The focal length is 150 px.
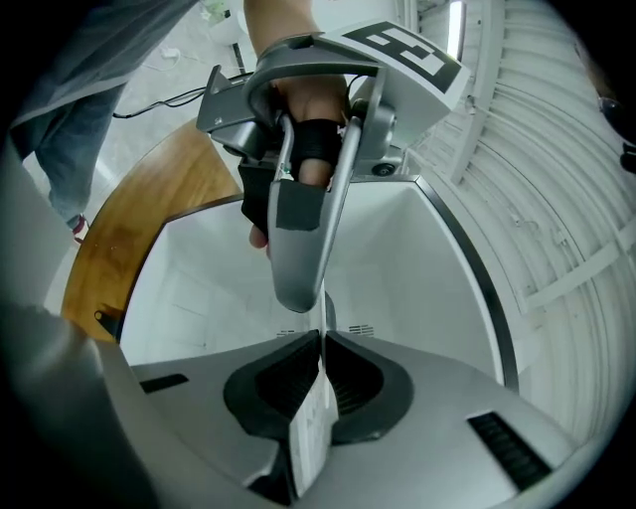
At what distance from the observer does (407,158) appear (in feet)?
8.148

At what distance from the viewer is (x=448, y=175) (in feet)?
5.181

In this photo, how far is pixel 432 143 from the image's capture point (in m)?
1.848

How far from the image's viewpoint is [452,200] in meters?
1.520

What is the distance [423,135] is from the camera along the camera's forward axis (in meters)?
1.990

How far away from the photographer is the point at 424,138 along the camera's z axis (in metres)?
1.993

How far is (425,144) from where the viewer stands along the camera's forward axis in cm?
201.7

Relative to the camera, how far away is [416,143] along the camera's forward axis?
2.240 m

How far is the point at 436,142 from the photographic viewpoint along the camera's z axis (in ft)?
5.736
